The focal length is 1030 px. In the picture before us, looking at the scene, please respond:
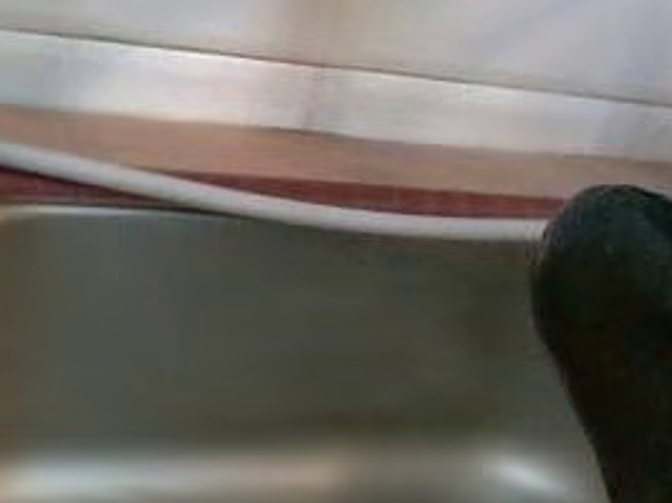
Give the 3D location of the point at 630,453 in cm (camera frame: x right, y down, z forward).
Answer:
(2.4, 1.7, 9.2)

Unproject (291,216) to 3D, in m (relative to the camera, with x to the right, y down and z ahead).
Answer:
(-0.020, -0.016, 0.443)

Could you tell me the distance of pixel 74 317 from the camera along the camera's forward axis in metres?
0.42

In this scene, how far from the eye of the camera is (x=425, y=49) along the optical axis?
0.54 m

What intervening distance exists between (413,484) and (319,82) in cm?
20.9

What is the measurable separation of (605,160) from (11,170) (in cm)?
35.6

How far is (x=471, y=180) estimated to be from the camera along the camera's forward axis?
528 millimetres

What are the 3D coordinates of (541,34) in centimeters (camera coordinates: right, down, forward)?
(10.9, -11.8, 56.5)

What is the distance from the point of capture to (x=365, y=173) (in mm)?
500

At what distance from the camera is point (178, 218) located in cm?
42.3

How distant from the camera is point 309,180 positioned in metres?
0.47

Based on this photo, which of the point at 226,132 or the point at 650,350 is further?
the point at 226,132

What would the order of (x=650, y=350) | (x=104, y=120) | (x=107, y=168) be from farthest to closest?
(x=104, y=120) > (x=107, y=168) > (x=650, y=350)

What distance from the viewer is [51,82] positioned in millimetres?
458

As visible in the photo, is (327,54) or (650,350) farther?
(327,54)

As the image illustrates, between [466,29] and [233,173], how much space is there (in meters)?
0.16

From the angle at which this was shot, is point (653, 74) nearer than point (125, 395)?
No

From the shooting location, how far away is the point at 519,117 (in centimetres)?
58.3

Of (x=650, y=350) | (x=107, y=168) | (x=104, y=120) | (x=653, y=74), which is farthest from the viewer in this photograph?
(x=653, y=74)

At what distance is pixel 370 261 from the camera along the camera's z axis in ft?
1.55

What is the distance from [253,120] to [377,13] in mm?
83

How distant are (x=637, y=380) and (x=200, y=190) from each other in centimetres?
34.8

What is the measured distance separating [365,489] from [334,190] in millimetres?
153
